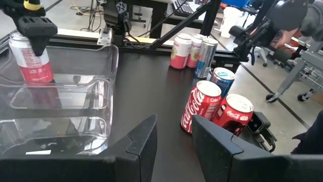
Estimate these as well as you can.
gripper has to go left to reach the can at pixel (33, 62)? Yes or no?
yes

Tell me whether the jaws would still fall short of the can at pixel (33, 62) once pushed 5.7 inches along their axis. Yes or no?
yes

